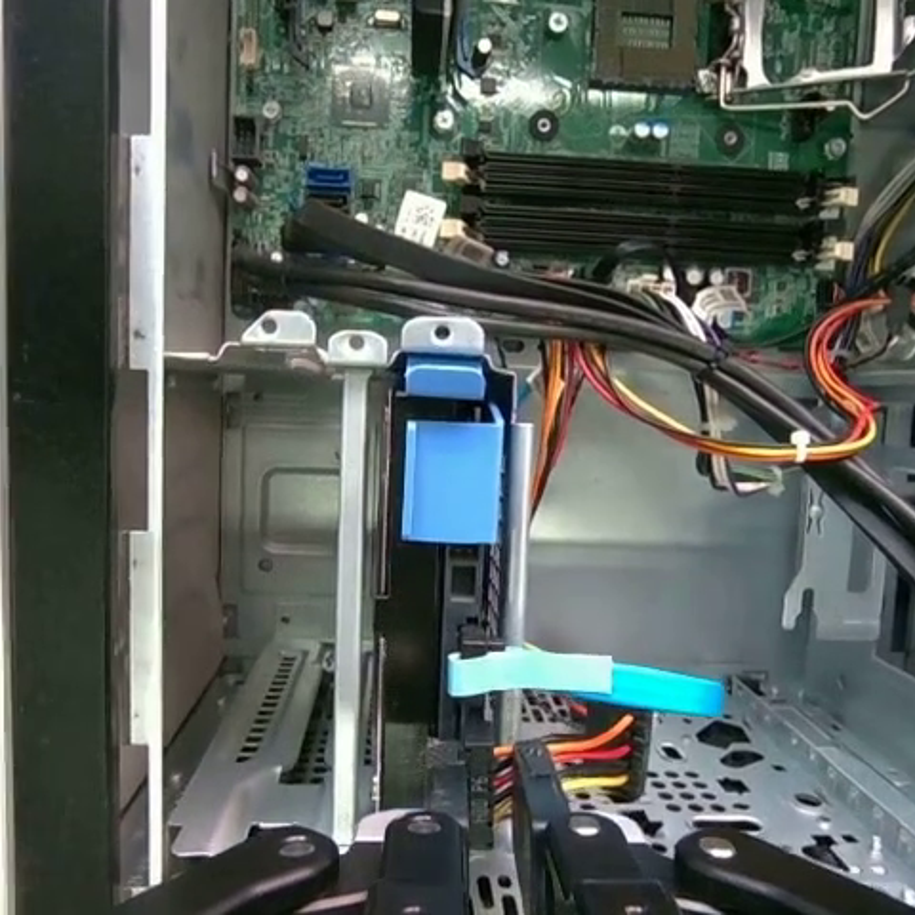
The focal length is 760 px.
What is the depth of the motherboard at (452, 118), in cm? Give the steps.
Physical span ≈ 22.9 cm
Edge pixels: (234, 77), (818, 187)
Apparent span = sqrt((818 - 234)^2 + (187 - 77)^2) = 594 px
Depth = focal length * physical span / apparent span = 760 * 22.9 / 594 = 29.3 cm
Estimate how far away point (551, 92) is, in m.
0.29
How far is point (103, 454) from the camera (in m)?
0.14
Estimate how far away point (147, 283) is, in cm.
14.6
